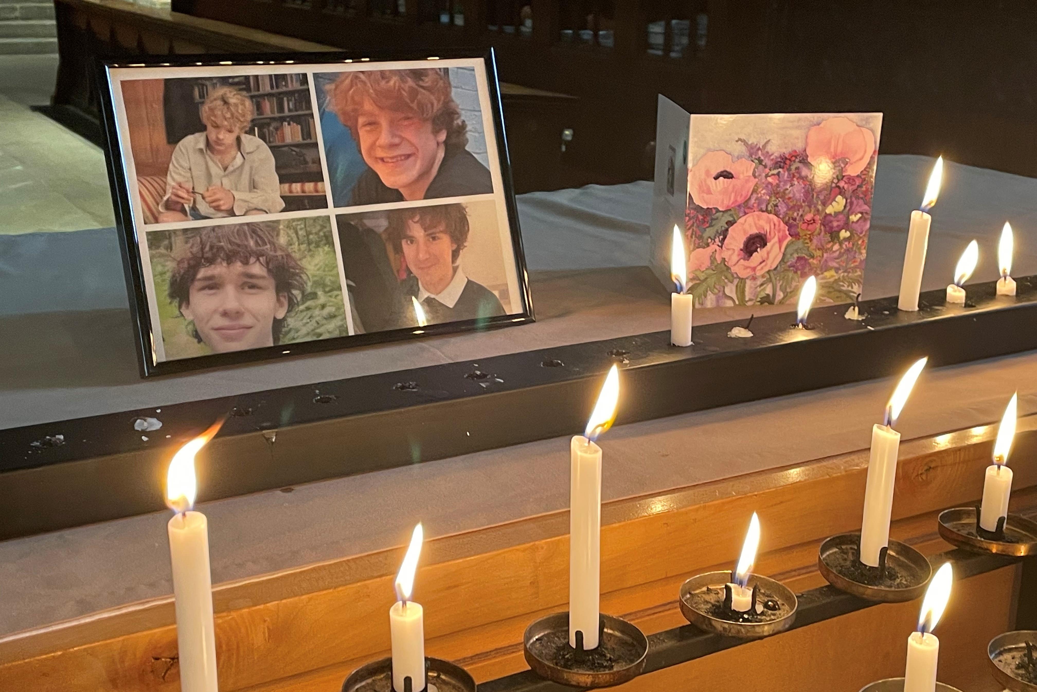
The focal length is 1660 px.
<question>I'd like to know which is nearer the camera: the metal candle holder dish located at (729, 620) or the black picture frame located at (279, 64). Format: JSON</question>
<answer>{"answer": "metal candle holder dish"}</answer>
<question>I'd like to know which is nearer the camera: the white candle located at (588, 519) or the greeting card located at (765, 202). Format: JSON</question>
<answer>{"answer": "white candle"}</answer>
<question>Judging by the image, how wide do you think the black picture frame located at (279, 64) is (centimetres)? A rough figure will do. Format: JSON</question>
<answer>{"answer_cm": 29}</answer>
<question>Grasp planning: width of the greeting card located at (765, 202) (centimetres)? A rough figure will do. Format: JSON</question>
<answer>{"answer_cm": 16}</answer>
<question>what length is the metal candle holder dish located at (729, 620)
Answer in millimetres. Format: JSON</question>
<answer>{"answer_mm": 66}</answer>
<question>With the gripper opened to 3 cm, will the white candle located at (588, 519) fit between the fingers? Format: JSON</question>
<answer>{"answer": true}</answer>
